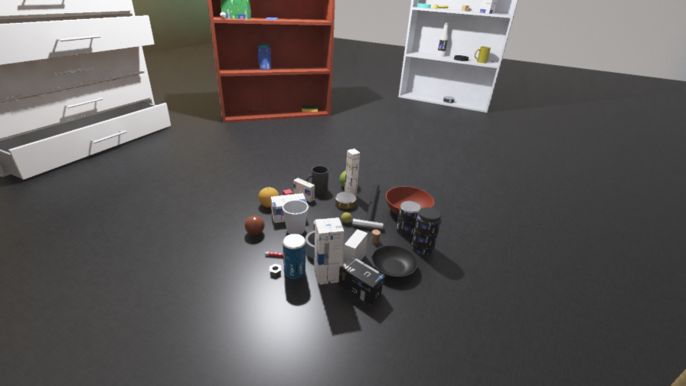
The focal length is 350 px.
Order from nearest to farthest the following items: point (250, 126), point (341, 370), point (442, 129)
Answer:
point (341, 370) < point (250, 126) < point (442, 129)

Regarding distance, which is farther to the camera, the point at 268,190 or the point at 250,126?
the point at 250,126

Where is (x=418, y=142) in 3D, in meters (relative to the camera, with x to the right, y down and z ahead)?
(0.435, -0.294, 2.037)

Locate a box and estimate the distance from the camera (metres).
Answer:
[361,280], 0.967 metres

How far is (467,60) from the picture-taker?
254.2 cm

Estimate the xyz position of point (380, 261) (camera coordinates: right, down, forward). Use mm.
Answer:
(122, 220, 1134)

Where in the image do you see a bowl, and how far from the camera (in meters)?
(407, 195), 1.456 meters

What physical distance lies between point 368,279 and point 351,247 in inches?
4.80

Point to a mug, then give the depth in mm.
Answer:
(319, 179), 1441 mm

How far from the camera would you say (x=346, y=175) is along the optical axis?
1446 mm

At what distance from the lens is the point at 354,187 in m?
1.46

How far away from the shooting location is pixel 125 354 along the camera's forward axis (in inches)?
32.28

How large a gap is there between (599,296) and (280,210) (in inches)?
41.20

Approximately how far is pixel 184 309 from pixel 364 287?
482mm

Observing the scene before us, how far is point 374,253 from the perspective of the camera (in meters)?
1.13

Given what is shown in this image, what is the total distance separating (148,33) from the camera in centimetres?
174.6

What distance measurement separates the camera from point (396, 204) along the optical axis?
143.0 cm

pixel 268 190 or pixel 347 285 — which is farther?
pixel 268 190

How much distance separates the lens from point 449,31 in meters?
2.62

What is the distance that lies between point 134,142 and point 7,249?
2.755 ft

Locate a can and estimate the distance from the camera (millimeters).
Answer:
(345, 200), 1385 millimeters
